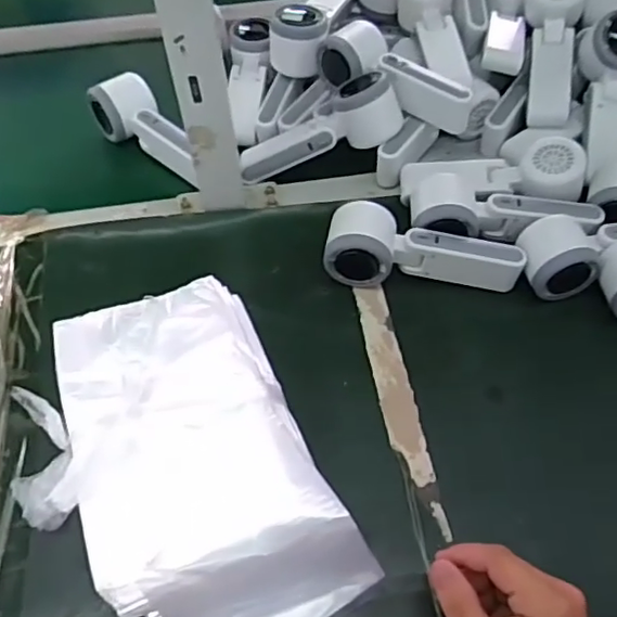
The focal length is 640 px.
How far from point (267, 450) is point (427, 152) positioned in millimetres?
384

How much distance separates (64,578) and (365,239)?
33.6 centimetres

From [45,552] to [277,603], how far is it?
0.166m

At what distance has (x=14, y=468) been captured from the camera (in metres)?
0.476

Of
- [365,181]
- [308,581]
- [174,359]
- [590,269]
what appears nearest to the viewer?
[308,581]

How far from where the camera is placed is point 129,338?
19.35 inches

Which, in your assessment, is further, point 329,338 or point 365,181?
point 365,181

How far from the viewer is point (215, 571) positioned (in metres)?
0.395

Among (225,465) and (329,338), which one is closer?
(225,465)

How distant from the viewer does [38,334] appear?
1.766 ft

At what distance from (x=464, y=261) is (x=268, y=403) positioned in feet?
0.704

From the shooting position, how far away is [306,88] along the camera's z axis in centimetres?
69.3

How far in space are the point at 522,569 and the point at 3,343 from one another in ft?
1.422

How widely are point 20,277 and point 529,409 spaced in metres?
0.479

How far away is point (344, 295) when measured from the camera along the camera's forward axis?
0.561 meters

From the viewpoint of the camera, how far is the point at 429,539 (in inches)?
17.32

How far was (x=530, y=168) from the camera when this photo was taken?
1.908 ft

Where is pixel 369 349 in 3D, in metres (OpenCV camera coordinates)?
(0.051, 0.035, 0.530)

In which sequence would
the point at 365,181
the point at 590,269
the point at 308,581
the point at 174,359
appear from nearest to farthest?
the point at 308,581 → the point at 174,359 → the point at 590,269 → the point at 365,181

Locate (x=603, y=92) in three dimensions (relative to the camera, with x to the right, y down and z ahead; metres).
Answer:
(0.284, -0.207, 0.617)

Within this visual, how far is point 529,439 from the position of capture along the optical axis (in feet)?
1.962

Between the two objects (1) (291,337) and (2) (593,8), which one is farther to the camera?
(2) (593,8)

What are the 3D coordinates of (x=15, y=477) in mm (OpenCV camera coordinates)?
(-215, 125, 472)
